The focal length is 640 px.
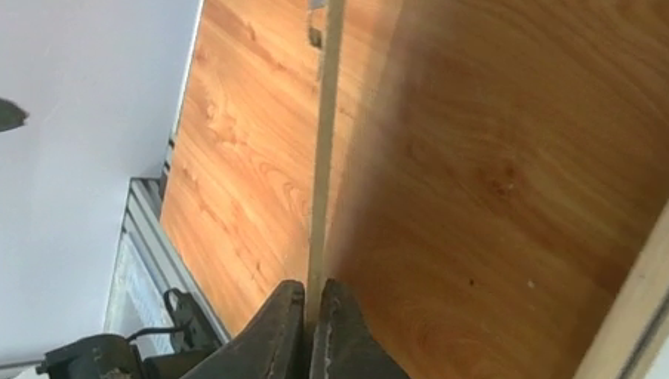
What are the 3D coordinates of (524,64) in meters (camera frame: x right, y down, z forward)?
(0.096, -0.063, 0.325)

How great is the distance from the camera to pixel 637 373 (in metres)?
0.241

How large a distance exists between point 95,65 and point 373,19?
1.359 feet

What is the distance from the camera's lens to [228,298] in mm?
591

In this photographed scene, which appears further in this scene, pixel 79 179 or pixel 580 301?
pixel 79 179

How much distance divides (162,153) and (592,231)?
0.625 metres

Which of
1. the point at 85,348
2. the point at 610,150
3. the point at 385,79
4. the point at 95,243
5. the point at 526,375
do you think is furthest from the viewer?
the point at 95,243

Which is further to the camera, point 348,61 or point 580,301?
point 348,61

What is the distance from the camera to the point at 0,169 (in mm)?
721

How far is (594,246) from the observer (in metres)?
0.292

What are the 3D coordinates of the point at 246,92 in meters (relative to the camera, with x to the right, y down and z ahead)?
(-0.078, -0.085, 0.565)

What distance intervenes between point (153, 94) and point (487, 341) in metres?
0.557

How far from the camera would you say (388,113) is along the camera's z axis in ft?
1.340

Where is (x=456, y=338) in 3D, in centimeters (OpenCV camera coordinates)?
(7.0, 8.5, 36.1)

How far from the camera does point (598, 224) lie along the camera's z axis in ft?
0.952

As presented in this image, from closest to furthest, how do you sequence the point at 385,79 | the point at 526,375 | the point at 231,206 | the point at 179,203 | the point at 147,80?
the point at 526,375 < the point at 385,79 < the point at 231,206 < the point at 179,203 < the point at 147,80

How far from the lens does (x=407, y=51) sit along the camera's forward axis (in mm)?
395

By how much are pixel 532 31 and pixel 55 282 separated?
2.377 feet

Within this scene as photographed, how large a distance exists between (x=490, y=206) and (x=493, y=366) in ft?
0.282

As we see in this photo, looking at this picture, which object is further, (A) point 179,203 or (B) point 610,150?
(A) point 179,203

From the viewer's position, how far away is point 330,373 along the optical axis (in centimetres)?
8.8

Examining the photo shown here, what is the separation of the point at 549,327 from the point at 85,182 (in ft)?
2.082

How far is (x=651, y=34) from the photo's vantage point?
27.2 cm
